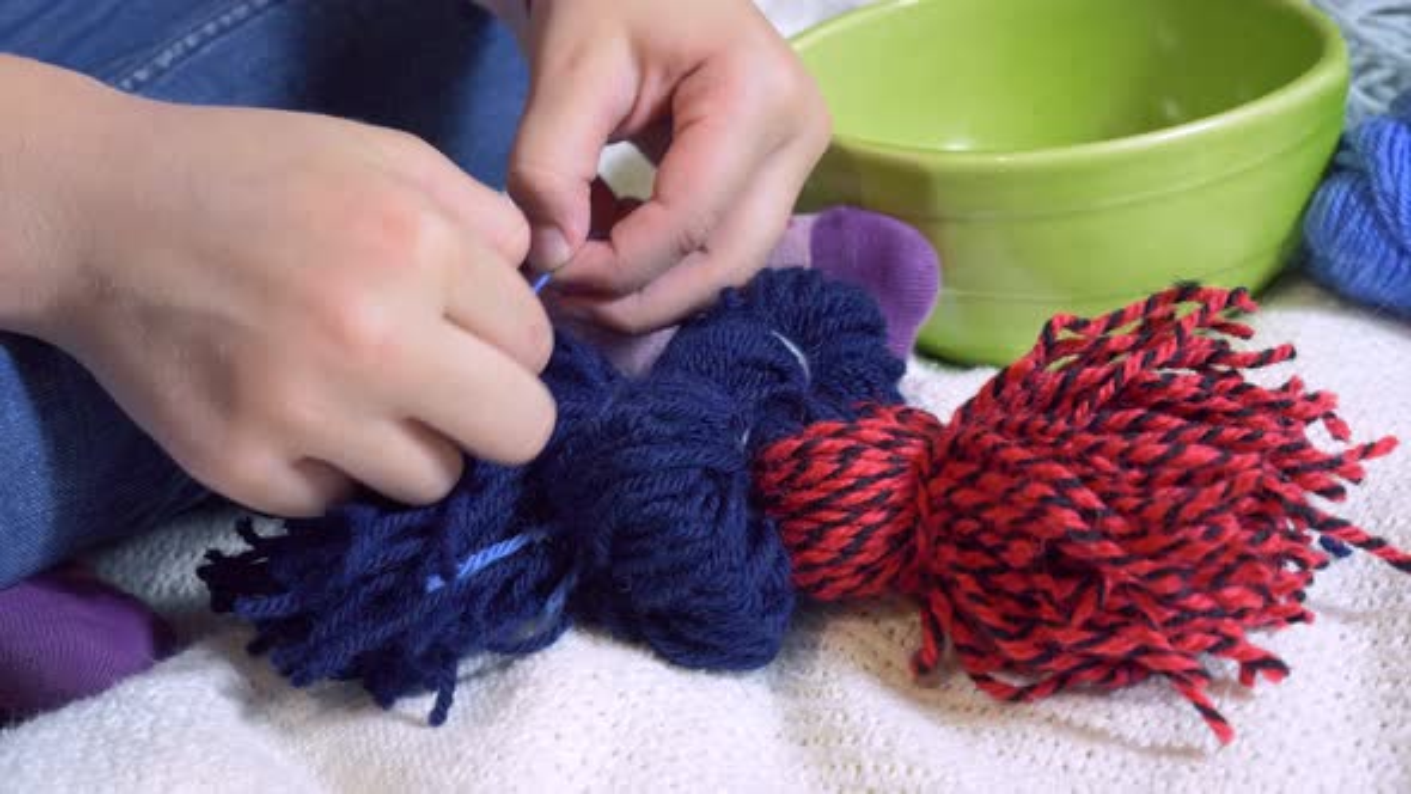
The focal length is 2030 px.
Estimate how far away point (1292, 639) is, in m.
0.442
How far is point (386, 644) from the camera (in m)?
0.449
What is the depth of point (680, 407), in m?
0.456
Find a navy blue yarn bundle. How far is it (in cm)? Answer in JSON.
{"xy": [582, 515], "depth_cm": 45.4}
